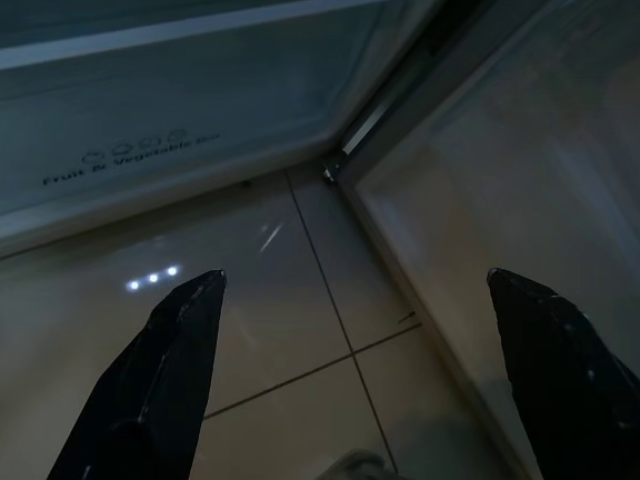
I want the one farther from the camera, the point at <603, 107> or the point at <147, 167>.
Answer:
point at <147, 167>
I need to know: is the point at <282, 148> nearer the camera than the point at <488, 136> is? Write 1 for yes and 0 for no.
Answer:
0
Is the distance from the camera to the point at <305, 348> greater than the distance to the point at <595, 22>? Write 1 for yes and 0 for no.
Answer:
1
distance from camera to the point at <512, 302>? (in inches) Roughly is fine.
Answer:
4
